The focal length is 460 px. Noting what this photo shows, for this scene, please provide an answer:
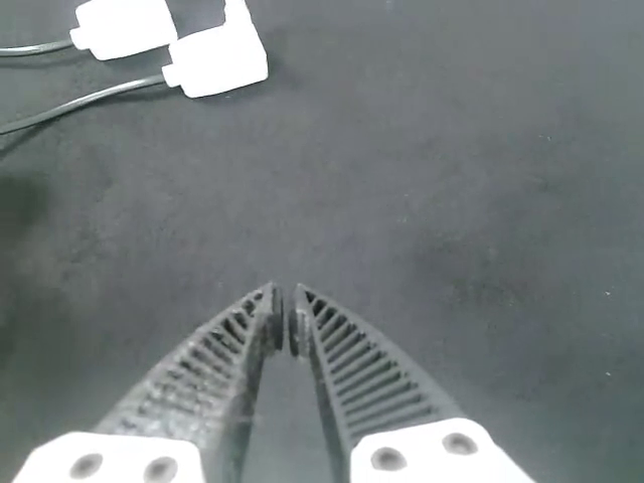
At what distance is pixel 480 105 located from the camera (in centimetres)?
25.8

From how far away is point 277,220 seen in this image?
0.24 metres

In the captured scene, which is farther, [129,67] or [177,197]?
[129,67]

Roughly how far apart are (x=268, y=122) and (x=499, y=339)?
164 mm

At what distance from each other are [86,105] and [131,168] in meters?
0.05

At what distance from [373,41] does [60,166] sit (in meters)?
0.19

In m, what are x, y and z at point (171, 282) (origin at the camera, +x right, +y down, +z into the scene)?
(-0.071, 0.024, 0.227)

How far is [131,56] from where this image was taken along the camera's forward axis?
26.8 centimetres

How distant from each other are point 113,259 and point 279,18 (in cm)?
17.0

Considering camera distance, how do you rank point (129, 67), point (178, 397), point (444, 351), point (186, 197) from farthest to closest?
point (129, 67) → point (186, 197) → point (444, 351) → point (178, 397)

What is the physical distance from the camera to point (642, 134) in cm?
25.2

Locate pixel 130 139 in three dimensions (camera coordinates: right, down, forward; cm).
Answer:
(-10.2, -5.2, 25.2)

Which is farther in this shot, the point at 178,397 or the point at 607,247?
the point at 607,247

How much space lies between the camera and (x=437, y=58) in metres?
0.27

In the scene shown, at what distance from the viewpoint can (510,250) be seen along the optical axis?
232mm

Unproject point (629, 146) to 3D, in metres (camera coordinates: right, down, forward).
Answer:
(0.171, -0.048, 0.250)

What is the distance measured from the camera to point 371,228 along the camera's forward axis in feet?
0.77

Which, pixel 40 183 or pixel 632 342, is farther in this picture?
pixel 40 183

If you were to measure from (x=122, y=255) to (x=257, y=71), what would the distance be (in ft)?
0.40

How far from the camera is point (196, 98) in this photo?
26.0cm

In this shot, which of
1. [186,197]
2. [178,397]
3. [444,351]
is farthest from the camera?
[186,197]

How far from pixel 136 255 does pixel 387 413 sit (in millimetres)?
180

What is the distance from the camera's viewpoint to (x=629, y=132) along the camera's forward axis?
0.25m
